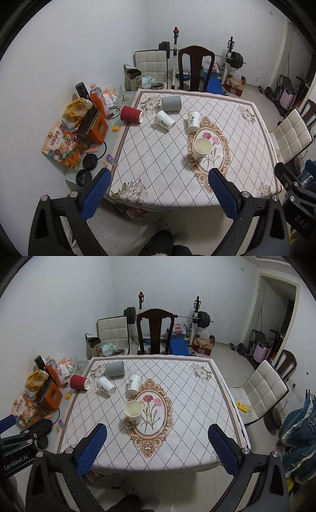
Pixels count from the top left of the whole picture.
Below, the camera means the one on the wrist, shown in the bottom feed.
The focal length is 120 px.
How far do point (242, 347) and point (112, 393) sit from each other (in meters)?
3.024

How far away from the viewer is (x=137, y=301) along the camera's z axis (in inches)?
71.14

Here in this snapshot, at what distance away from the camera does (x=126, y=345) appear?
1451 millimetres

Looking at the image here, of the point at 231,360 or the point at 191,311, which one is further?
the point at 231,360

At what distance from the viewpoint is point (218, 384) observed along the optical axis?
2.194 ft

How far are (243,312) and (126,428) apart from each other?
3124mm

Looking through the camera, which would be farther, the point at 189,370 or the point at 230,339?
the point at 230,339

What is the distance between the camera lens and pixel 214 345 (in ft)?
8.196

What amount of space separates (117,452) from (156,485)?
0.730m

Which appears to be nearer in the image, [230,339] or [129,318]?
[129,318]

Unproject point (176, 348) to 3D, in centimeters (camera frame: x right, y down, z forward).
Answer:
(30.5, -66.0, 183.0)

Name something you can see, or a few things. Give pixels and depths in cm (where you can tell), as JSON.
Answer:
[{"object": "grey cup", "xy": [115, 368], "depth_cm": 63.1}, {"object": "red ribbed cup", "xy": [79, 382], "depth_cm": 56.1}, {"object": "white padded chair", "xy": [262, 389]}, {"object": "white paper cup", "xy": [134, 411], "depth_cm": 47.0}]

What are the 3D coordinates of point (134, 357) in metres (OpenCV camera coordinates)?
(-0.157, -0.218, 0.803)

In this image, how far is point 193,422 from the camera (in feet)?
1.662

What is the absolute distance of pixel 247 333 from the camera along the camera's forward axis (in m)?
2.134

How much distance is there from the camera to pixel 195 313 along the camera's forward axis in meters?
1.797

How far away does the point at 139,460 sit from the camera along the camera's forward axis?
1.295ft

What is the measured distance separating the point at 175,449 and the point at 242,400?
91.5cm
